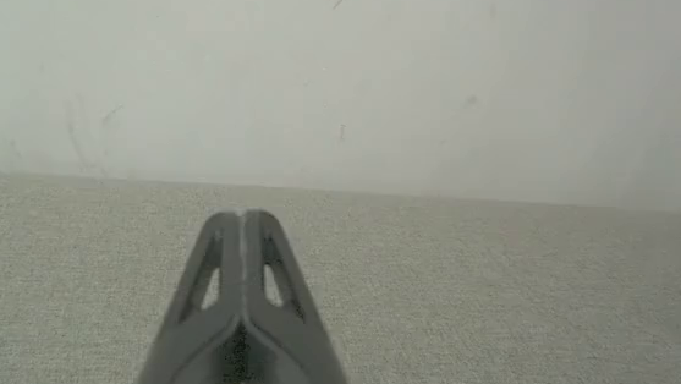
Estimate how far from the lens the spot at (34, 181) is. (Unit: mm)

Roughly 436 millimeters from the viewpoint.

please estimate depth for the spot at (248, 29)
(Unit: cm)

The depth is 53.8 centimeters.

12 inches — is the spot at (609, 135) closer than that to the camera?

no

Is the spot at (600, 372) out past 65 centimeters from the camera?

no

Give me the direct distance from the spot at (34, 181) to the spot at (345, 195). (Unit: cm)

About 24.0 centimeters, straight-line.

